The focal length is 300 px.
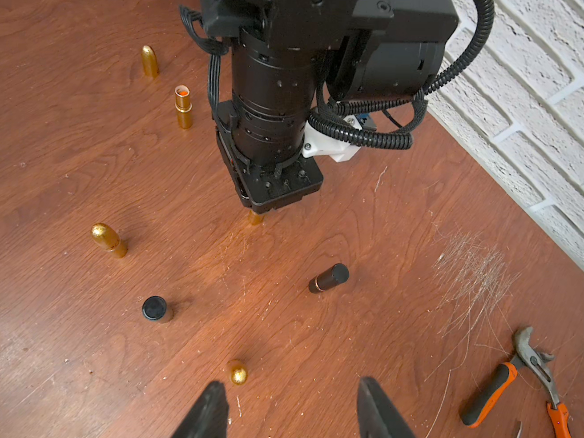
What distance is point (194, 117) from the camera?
0.41 m

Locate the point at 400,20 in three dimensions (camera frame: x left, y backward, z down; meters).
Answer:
(-0.061, -0.170, -0.103)

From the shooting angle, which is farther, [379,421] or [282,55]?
[282,55]

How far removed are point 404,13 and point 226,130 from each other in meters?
0.14

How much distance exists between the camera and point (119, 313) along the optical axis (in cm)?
31.9

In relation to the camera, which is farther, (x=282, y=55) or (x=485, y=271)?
(x=485, y=271)

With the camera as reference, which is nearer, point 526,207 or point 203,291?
point 203,291

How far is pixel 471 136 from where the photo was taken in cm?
55.3

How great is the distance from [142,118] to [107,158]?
0.07 meters

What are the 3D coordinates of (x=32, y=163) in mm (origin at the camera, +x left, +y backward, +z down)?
(292, -343, -57)

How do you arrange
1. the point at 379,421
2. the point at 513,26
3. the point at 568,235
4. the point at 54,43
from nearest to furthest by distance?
1. the point at 379,421
2. the point at 54,43
3. the point at 513,26
4. the point at 568,235

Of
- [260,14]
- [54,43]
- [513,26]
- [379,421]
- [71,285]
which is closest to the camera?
[379,421]

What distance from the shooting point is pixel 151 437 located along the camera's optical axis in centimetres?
29.2

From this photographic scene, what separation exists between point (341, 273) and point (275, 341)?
4.52 inches

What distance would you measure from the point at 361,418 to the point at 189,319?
11.11 inches

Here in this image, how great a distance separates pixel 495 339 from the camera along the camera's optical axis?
0.43 meters

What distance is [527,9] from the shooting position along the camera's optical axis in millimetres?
407

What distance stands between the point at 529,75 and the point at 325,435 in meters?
0.55

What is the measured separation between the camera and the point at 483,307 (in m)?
0.44

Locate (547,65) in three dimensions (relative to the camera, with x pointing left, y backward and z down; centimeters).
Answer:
(-36.4, -42.5, -20.2)

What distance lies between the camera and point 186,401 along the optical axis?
0.31 metres

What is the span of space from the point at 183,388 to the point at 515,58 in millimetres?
607

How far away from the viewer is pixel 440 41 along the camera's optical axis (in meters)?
0.19
